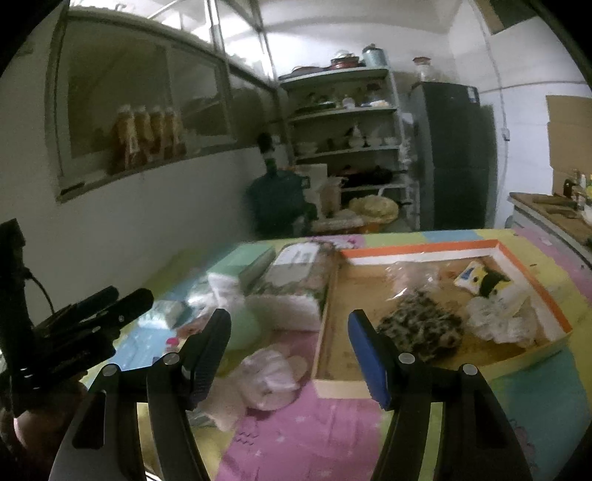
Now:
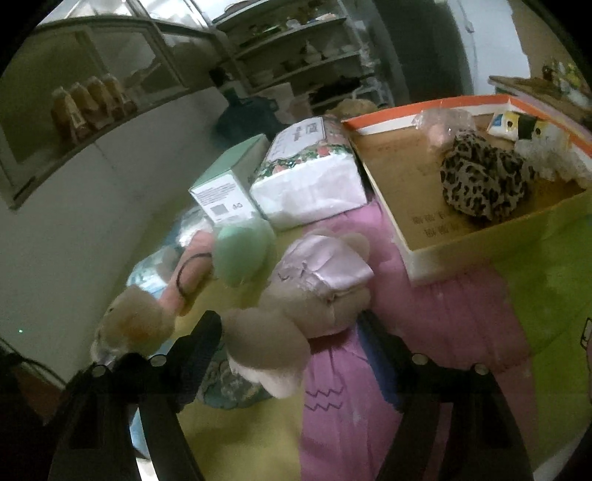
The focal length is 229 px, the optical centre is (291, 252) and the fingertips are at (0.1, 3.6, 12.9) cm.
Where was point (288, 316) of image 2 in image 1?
[239, 392]
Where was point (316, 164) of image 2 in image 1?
[291, 299]
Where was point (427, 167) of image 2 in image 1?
[379, 312]
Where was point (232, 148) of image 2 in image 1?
[247, 247]
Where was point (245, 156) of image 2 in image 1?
[251, 266]
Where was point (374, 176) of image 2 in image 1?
[329, 315]
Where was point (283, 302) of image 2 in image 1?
[239, 383]
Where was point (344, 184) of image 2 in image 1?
[306, 316]
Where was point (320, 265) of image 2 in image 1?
[268, 372]
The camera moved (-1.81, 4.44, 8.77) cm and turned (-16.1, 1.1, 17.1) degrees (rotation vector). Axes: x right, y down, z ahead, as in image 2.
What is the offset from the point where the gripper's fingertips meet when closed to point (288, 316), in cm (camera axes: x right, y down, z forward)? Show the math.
Same point in image 1: (239, 392)
Lens distortion: too large to triangulate
Depth ~ 10.8 cm
Right of the camera = (x - centre x) * depth / focal length = (288 - 291) * 10.8 / 229 = -0.1 cm
Down from the camera = (y - centre y) * depth / focal length = (316 - 252) * 10.8 / 229 = 3.0 cm
From the fingertips = (right, down, depth) - fingertips = (-0.1, 3.0, 10.8) - (0.1, 3.6, 12.9) = (-0.2, -0.6, -2.1) cm
If I closed now, would that point be between the fingertips? maybe
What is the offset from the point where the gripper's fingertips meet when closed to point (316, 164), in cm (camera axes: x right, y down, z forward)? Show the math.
Same point in image 1: (291, 299)
Lens distortion: too large to triangulate
Depth ~ 15.3 cm
Right of the camera ~ 1.8 cm
Down from the camera ~ -6.3 cm
From the fingertips = (right, down, depth) - fingertips = (1.8, -6.3, 15.3) - (0.1, 3.6, 12.9) = (1.7, -9.9, 2.4) cm
If I closed now, would that point be between the fingertips? no
